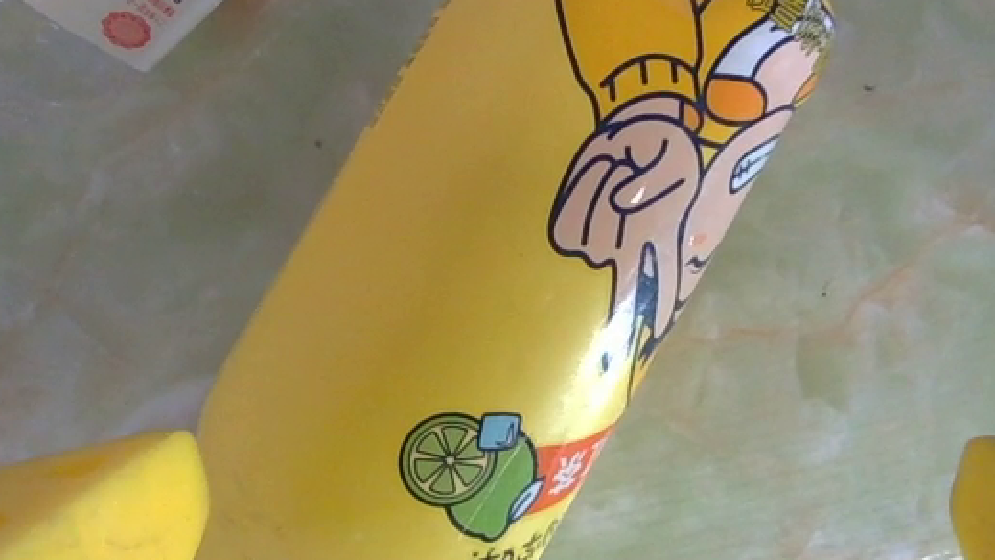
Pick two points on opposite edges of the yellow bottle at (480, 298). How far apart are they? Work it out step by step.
Real span ≈ 5.9 cm
Edges: (323, 205), (636, 391)
Span in the image = sqrt((636 - 323)^2 + (391 - 205)^2) = 364 px
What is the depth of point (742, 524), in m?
0.177
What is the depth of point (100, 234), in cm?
17.4
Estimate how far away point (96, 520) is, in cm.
7.3
